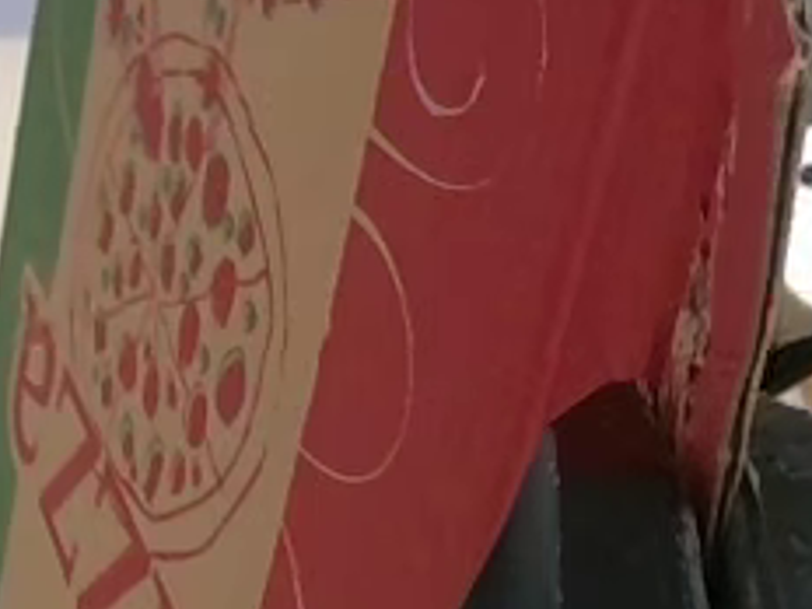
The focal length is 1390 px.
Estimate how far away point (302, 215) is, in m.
0.16
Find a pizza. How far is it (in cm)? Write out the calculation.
Position in the image: (180, 320)
Opposite edges: (176, 40), (176, 537)
Apparent size = 537 − 40 = 497 px
Actual size ≈ 7.0 cm
Depth = focal length × actual size / apparent size = 1390 × 7.0 / 497 = 19.6 cm
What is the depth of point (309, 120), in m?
0.16
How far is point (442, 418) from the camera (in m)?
0.13
